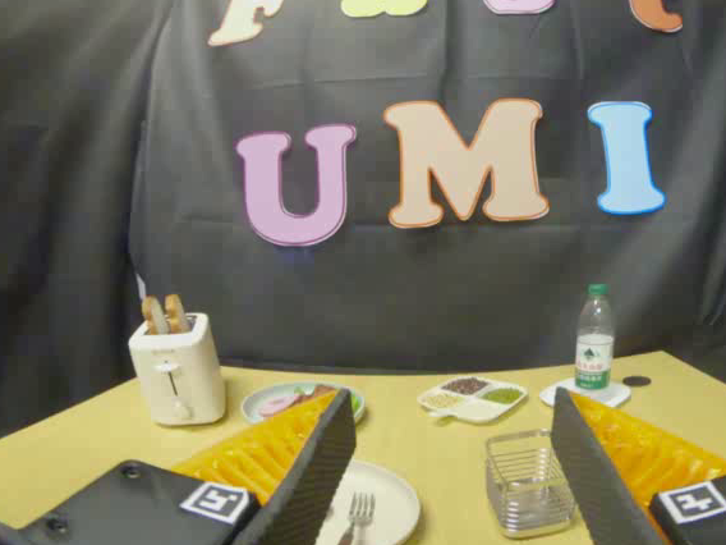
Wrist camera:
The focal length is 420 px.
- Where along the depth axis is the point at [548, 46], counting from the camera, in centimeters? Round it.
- 79 cm
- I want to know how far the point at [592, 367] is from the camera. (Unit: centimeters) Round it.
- 59 cm
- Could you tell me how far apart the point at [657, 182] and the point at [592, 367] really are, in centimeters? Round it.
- 55 cm
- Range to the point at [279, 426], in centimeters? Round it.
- 12 cm
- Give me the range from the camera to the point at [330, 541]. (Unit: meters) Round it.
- 0.35 m
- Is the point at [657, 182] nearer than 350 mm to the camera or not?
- No
